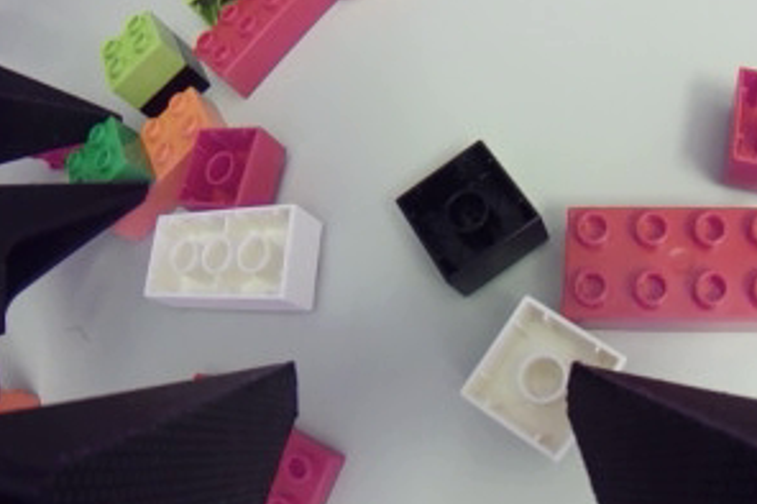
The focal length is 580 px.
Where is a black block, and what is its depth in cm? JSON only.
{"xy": [471, 216], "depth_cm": 17.2}
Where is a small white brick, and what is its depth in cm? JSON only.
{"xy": [239, 254], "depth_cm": 18.5}
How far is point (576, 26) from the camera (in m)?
0.199
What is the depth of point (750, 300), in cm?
13.4
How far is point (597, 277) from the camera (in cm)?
15.0
